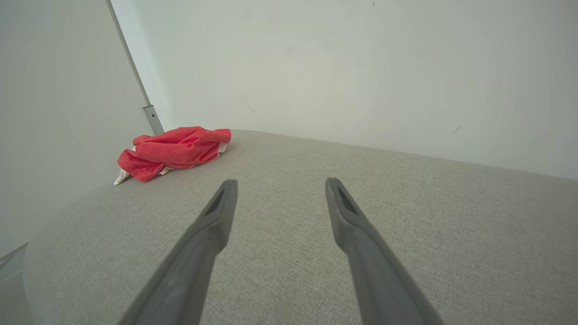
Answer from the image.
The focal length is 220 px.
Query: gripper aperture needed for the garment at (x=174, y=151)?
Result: 7.1 centimetres
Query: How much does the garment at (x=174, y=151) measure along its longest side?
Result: 20.7 centimetres
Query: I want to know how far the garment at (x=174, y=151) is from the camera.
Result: 37.8 centimetres
